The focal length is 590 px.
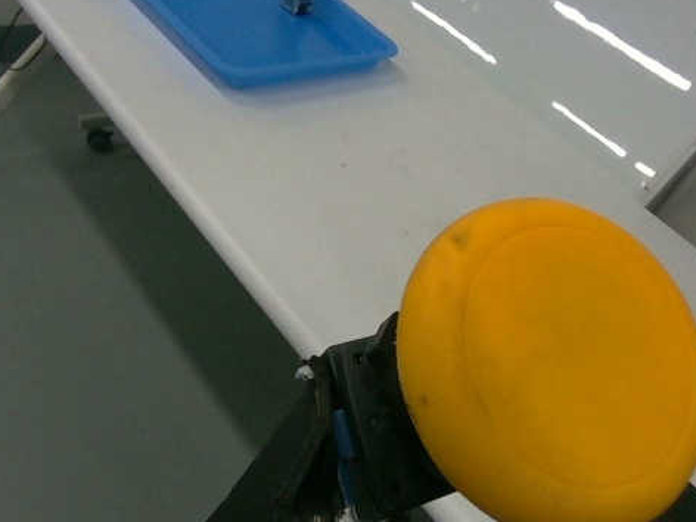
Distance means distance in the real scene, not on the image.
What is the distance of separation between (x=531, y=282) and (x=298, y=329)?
380mm

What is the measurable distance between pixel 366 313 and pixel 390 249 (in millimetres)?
81

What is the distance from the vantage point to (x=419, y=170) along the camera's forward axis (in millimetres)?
616

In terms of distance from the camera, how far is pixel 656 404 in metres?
0.061

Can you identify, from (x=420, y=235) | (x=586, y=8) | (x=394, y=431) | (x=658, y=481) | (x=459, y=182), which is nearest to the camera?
(x=658, y=481)

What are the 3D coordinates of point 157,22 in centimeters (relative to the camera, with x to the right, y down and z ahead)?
(-21.1, -26.5, 66.7)

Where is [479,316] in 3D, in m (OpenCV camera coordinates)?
(0.014, 0.006, 0.060)

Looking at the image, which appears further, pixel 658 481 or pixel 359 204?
pixel 359 204

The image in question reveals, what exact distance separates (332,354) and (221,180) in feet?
1.471

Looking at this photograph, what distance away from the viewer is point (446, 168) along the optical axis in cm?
63.3

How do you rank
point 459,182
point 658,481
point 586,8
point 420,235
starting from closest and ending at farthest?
point 658,481, point 420,235, point 459,182, point 586,8

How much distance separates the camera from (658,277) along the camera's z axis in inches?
2.70

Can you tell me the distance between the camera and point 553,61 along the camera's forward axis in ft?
2.543

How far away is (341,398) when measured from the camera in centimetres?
8.9

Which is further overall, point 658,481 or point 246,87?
point 246,87

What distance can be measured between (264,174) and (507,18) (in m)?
0.480

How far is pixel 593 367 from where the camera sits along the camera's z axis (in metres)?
0.061

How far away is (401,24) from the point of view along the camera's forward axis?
874 mm

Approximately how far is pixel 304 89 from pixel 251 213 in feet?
0.729

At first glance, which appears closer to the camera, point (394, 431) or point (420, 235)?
point (394, 431)

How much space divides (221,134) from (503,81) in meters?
0.442

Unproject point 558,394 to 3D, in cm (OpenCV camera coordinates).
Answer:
(2.2, 1.4, 5.9)

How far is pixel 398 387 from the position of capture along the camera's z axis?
0.088 m
